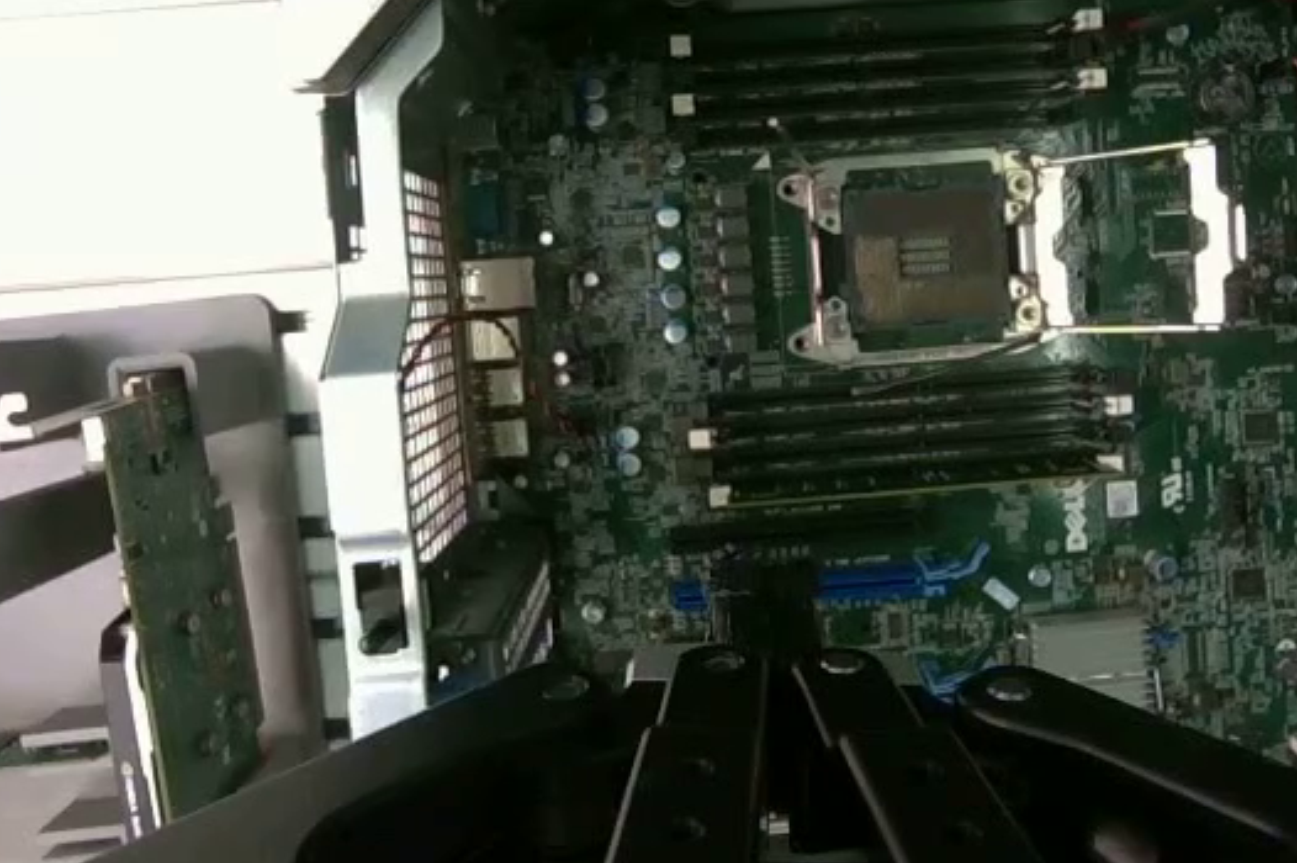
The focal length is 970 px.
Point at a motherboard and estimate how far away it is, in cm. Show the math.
Location: (893, 319)
Edges: (874, 11), (898, 666)
Apparent size = sqrt((898 - 874)^2 + (666 - 11)^2) = 655 px
Actual size: about 24.1 cm
Depth = focal length * actual size / apparent size = 970 * 24.1 / 655 = 35.7 cm
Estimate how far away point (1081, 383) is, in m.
0.355
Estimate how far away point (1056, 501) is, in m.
0.358
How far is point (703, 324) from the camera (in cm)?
35.3
